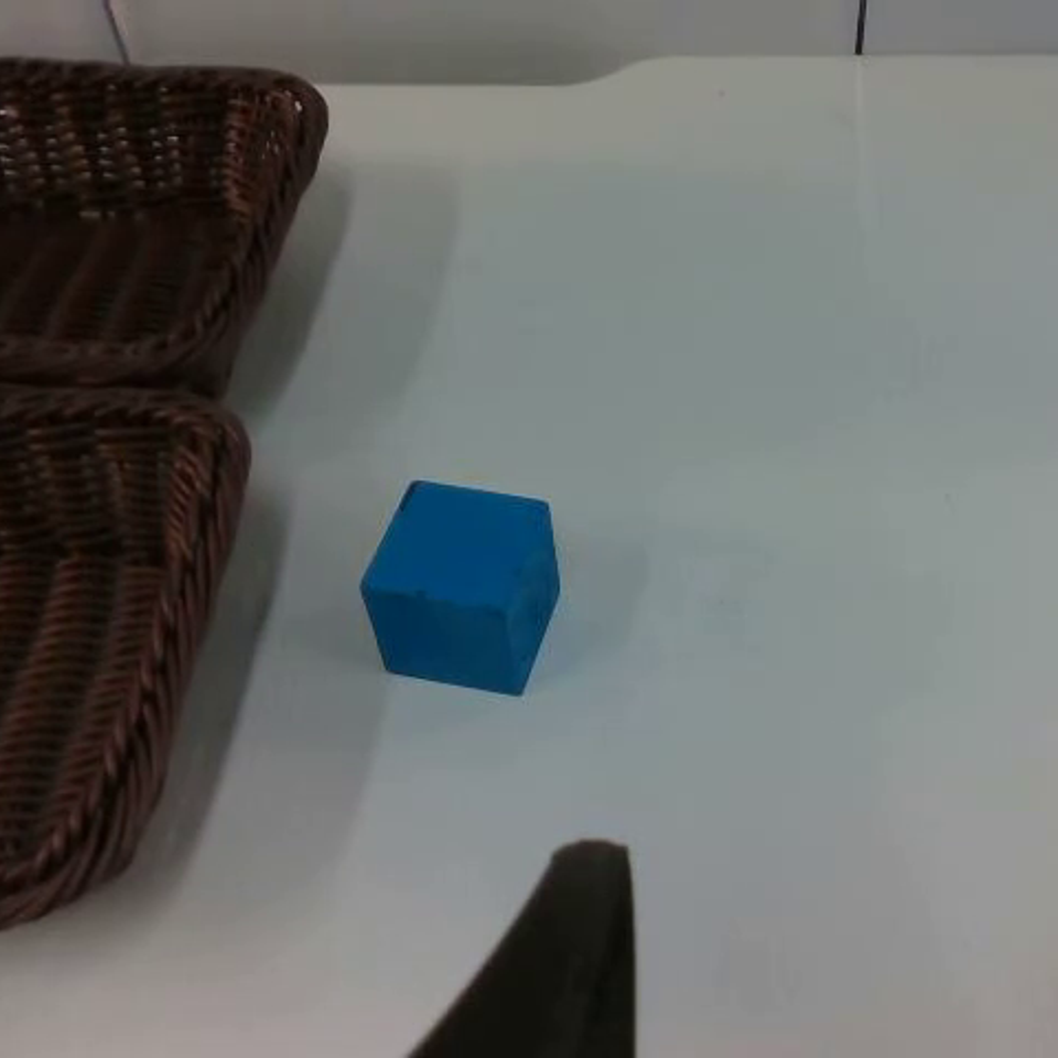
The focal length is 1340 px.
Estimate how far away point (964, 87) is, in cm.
71.1
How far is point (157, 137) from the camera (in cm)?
60.0
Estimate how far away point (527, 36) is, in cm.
72.7
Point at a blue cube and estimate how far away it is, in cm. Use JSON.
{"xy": [459, 587], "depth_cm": 43.4}
